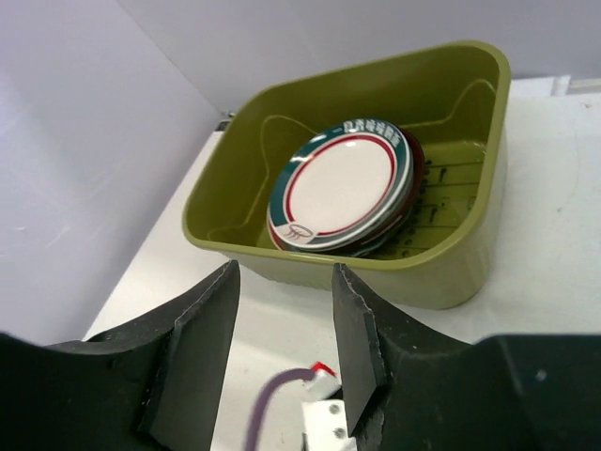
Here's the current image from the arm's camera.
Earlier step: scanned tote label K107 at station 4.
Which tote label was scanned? K107
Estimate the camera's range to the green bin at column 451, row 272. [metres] 0.324 m
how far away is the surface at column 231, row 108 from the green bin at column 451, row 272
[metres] 0.794 m
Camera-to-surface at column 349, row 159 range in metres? 0.486 m
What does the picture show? A robot gripper's dark fingers are in front of an olive-green bin holding a small stack of round plates on a white surface.
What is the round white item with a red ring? It is a plate with a dark green rim.
